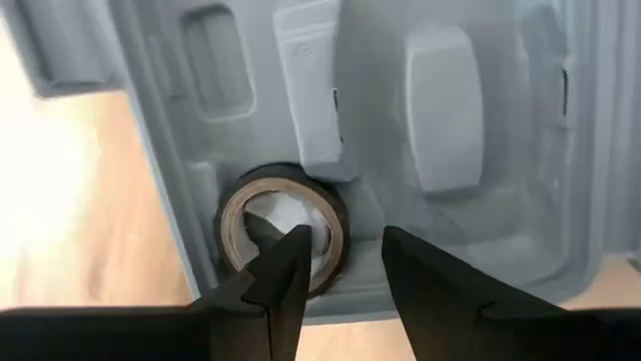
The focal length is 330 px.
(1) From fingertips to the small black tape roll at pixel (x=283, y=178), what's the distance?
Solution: 0.032 meters.
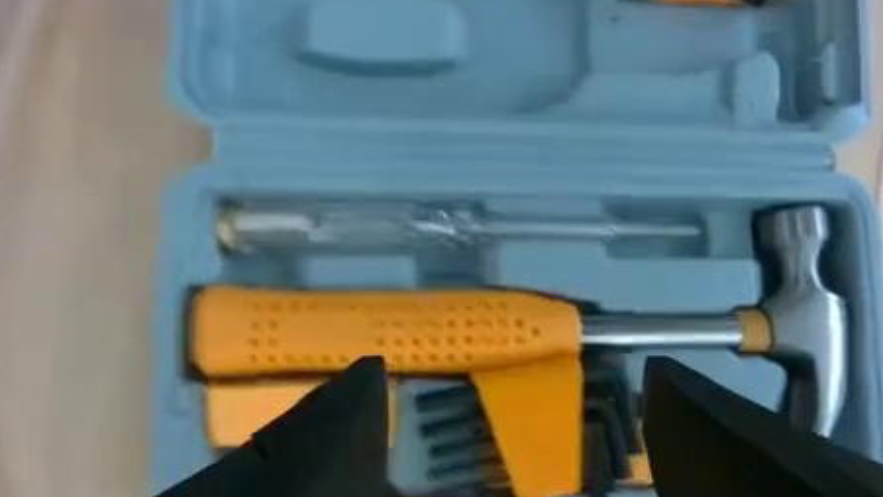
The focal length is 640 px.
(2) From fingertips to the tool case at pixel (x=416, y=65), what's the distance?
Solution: 0.118 meters.
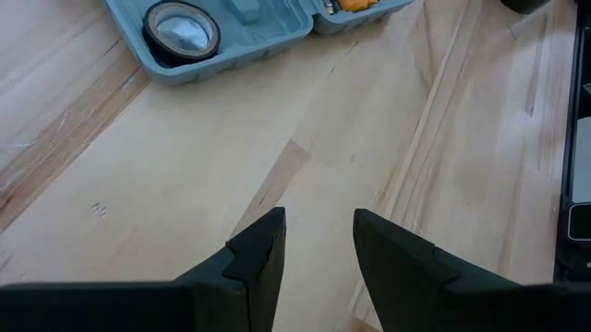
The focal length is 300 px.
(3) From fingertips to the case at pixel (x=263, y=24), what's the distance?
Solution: 0.158 meters.
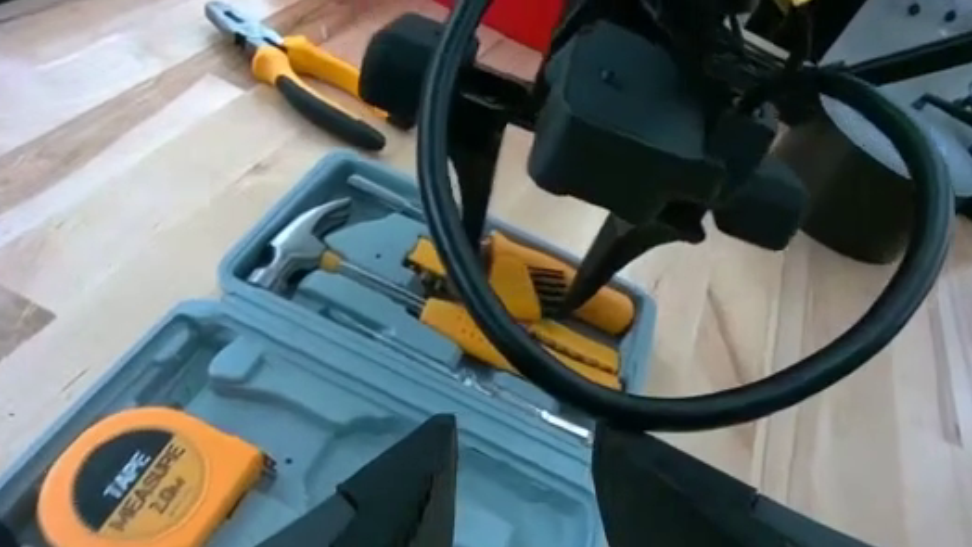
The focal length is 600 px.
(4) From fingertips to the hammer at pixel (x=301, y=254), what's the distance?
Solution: 0.212 meters.
